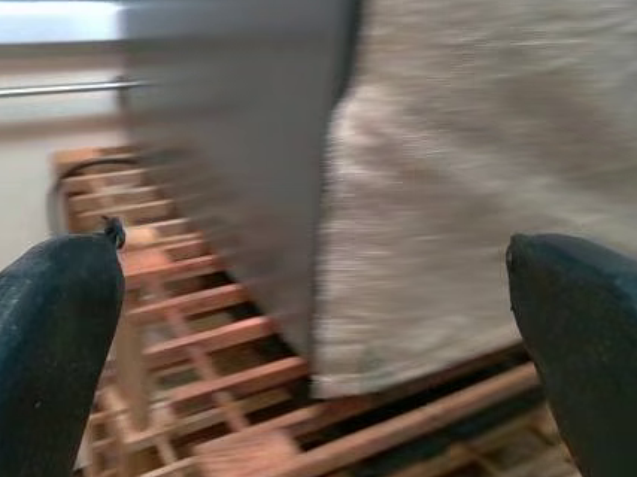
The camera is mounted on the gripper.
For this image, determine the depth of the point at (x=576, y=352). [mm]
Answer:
Approximately 85 millimeters
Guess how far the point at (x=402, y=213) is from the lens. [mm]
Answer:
Approximately 311 millimeters
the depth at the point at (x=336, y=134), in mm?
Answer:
Approximately 296 millimeters
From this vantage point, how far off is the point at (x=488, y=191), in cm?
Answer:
Approximately 32.7 centimeters
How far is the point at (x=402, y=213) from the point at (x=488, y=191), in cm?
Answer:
Approximately 5.1 centimeters
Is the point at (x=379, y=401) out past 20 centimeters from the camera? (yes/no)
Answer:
Yes
